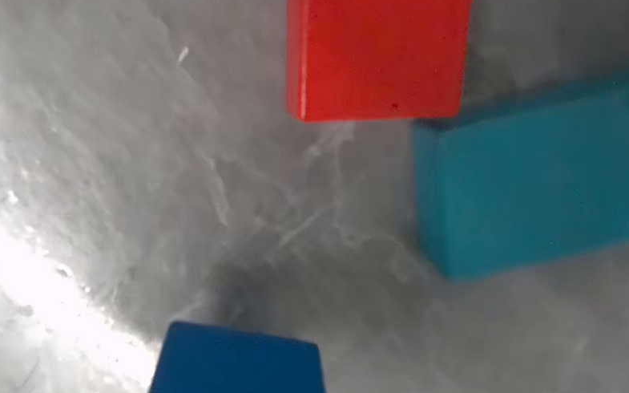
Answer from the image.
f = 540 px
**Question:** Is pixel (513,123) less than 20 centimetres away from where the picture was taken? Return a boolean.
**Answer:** True

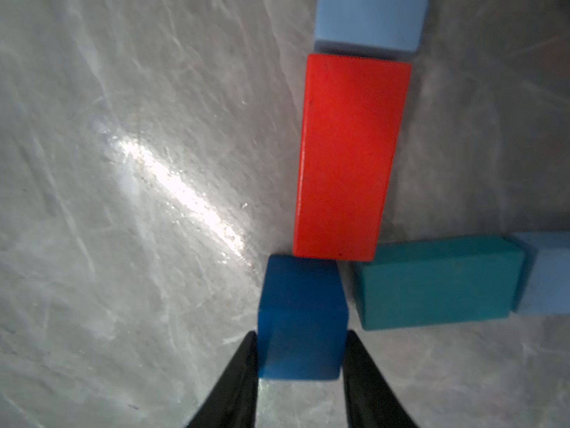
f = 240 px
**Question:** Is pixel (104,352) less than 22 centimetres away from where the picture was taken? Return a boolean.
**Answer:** True

